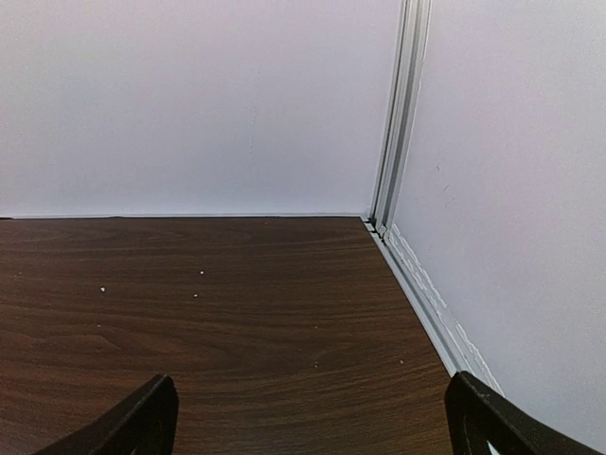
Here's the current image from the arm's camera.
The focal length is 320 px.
Prompt: I need to know which is nearer the camera, the surface at (567, 310) or the surface at (522, 281).
Response: The surface at (567, 310) is closer to the camera.

Prompt: Tell me the distance from the viewpoint to the surface at (129, 200).
Response: The depth is 43.1 centimeters.

Prompt: Which one is more distant from the lens: the surface at (150, 150) or the surface at (568, 294)?
Response: Farther: the surface at (150, 150)

Prompt: Between the surface at (482, 308) and the surface at (521, 22), what's closest to the camera?
Response: The surface at (521, 22) is nearer.

